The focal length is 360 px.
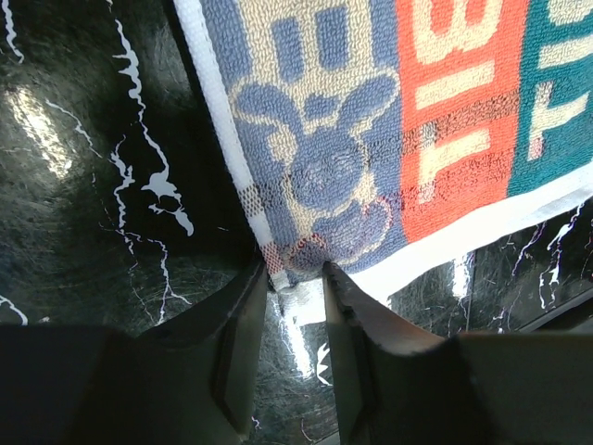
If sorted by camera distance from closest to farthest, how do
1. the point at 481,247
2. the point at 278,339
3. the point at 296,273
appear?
the point at 296,273
the point at 278,339
the point at 481,247

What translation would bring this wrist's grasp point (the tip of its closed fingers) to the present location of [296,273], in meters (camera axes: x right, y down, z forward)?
(0.002, 0.000, 0.002)

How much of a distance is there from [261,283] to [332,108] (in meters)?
0.07

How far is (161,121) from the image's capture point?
0.11 m

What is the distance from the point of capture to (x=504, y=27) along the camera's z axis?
13.6cm

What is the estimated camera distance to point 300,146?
4.96 inches

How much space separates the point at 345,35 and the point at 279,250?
79 millimetres

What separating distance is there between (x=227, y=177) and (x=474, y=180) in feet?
0.37

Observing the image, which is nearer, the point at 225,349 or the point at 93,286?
the point at 225,349

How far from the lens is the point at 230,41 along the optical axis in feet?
0.34

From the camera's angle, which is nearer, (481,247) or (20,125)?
(20,125)

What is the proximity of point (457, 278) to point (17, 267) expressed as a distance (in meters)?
0.21

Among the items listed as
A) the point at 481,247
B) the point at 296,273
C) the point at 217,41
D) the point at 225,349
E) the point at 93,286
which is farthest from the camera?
the point at 481,247

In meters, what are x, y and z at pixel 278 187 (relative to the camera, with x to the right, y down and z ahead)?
(-0.007, -0.014, 0.130)

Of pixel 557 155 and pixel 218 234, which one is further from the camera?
pixel 557 155

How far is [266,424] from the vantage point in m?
0.20

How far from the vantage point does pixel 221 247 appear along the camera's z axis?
141 millimetres

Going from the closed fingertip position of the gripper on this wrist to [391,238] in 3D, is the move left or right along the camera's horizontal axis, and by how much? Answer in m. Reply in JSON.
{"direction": "right", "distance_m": 0.044}

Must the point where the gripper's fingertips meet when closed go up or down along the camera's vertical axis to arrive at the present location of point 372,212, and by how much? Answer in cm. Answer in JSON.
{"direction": "up", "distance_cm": 2.5}

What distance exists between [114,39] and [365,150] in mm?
88

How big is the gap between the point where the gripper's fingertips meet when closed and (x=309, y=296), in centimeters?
2.0

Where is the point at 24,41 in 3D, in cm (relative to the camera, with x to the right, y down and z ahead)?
(-7.0, -4.7, 9.2)

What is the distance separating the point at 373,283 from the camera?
6.80 inches

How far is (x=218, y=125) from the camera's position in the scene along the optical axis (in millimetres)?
114

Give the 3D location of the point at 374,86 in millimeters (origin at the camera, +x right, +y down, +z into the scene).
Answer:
(27, -49, 126)

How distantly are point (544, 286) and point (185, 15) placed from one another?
0.28 m

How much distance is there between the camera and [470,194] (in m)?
0.17
